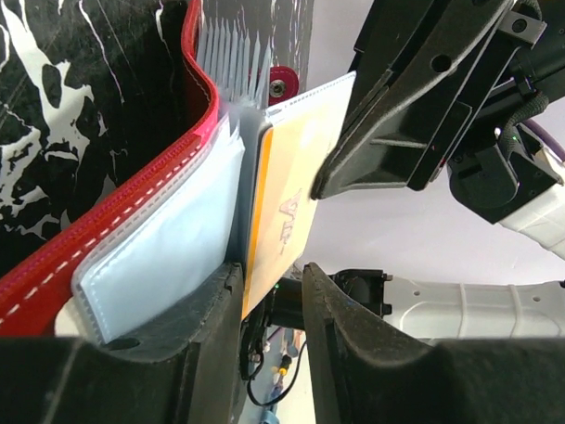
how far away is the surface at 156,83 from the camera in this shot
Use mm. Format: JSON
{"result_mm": 143}
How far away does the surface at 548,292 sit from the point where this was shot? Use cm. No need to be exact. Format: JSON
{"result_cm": 43}
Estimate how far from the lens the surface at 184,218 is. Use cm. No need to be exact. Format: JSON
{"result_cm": 10}
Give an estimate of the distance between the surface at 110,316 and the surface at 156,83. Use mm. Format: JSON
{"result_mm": 91}
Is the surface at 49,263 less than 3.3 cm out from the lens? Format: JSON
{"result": false}
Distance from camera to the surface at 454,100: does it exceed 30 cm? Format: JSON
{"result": false}
